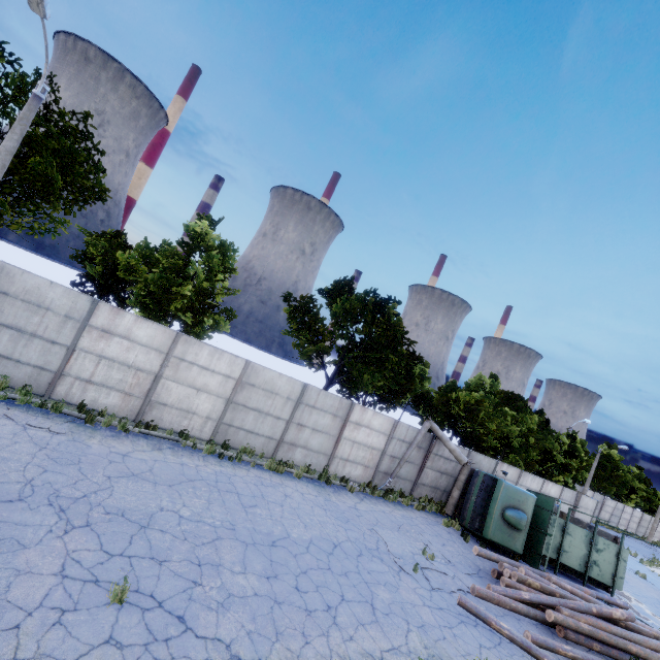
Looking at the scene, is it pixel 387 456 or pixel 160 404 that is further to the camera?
pixel 387 456

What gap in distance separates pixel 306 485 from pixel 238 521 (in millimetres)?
4973

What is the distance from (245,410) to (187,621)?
339 inches

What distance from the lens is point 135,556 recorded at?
664cm

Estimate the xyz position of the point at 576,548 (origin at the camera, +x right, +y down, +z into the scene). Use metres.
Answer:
(12.86, 11.36, 17.19)

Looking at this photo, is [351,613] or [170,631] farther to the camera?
[351,613]

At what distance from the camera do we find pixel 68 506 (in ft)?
23.4

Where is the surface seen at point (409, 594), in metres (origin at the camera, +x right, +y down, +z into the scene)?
(2.31, 7.65, 9.54)

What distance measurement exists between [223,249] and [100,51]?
87499 millimetres

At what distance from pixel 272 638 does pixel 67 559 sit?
13.2 ft

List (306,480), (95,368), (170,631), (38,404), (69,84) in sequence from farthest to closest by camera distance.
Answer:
(69,84), (306,480), (95,368), (38,404), (170,631)

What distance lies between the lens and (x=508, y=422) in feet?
82.9

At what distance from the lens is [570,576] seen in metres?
17.5

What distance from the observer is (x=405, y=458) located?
57.8ft

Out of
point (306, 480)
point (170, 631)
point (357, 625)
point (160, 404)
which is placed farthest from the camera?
point (306, 480)

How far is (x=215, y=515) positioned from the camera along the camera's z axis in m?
9.11

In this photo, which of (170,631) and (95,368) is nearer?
(170,631)

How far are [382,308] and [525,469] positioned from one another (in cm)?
1635

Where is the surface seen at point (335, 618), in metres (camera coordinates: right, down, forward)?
(0.13, 6.47, 7.40)

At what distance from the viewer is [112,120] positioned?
72938 mm

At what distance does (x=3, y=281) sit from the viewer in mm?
10492

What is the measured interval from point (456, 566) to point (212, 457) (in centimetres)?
1017

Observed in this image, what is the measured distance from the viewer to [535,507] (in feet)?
54.6
